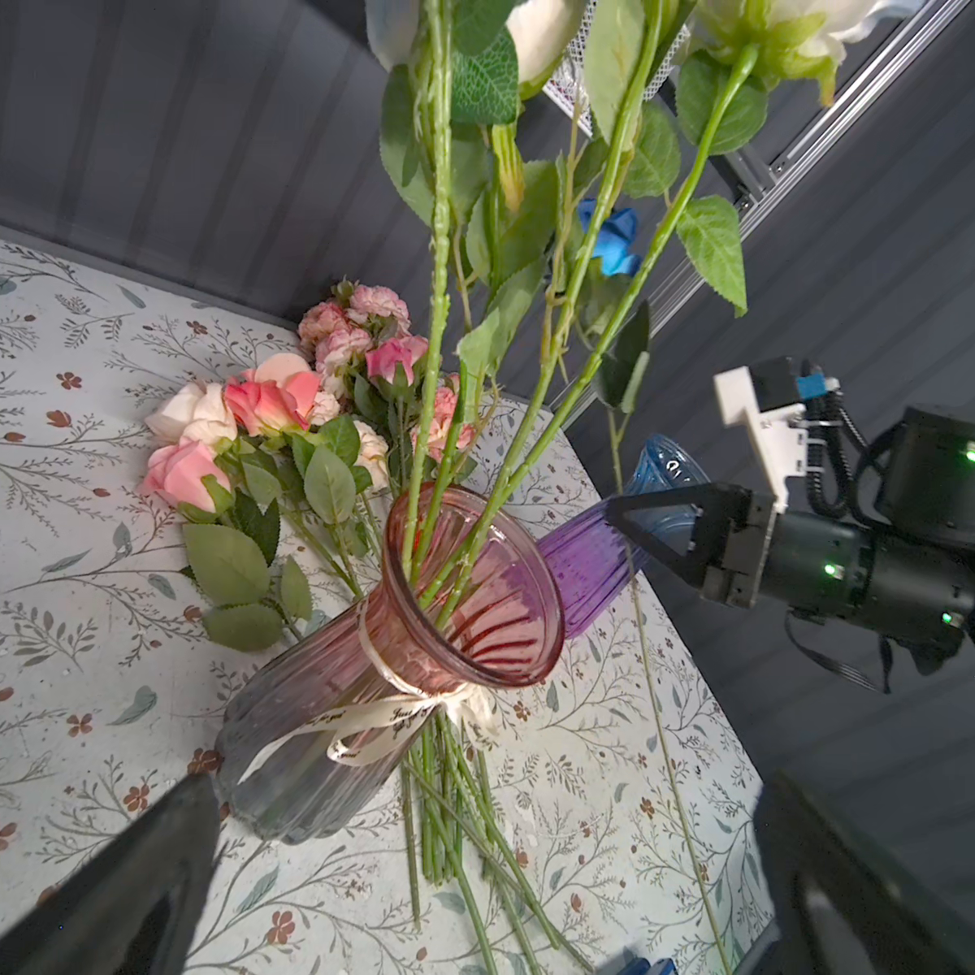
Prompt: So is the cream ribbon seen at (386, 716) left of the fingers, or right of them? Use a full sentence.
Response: With respect to the fingers, the cream ribbon seen at (386, 716) is located on the left.

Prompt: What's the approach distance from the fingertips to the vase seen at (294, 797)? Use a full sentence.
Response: Along the gripper's pointing direction, the vase seen at (294, 797) lies ahead of the fingertips by 12.8 cm.

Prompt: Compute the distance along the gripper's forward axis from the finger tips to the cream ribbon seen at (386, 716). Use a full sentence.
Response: Measured along the approach axis, the fingertips are short of the cream ribbon seen at (386, 716) by 11.6 cm.

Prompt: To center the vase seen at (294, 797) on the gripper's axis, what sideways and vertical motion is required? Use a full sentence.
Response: In the gripper's own frame, pointing the fingers straight at the vase seen at (294, 797) calls for a shift of 9.8 cm left and 17.5 cm down.

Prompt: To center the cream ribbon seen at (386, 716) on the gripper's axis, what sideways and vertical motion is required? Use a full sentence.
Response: Aligning the claw with the cream ribbon seen at (386, 716) in gripper coordinates takes 4.3 cm left and 10.8 cm down.

